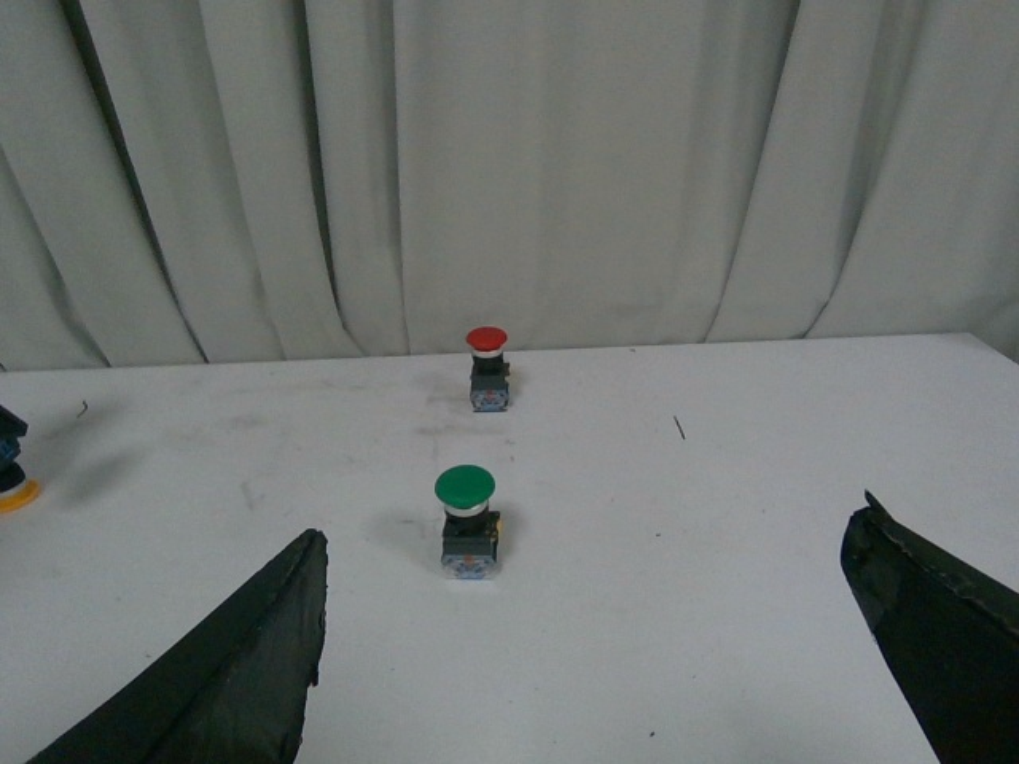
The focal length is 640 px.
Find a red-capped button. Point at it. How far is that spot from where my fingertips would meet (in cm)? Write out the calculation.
Where the fingertips would meet: at (560, 532), depth ≈ 10.0 cm
Red-capped button: at (486, 338), depth ≈ 58.0 cm
Ahead = object depth − fingertip depth = 58.0 − 10.0 = 48.0 cm
Right of the fingertips ≈ -3.0 cm
Down from the fingertips ≈ -6.9 cm
Distance = √(ahead² + right² + down²) = √(48.0² + (-3.0)² + (-6.9)²) = 48.6 cm
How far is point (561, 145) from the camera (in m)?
0.573
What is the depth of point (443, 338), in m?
0.699
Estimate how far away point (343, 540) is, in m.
0.470
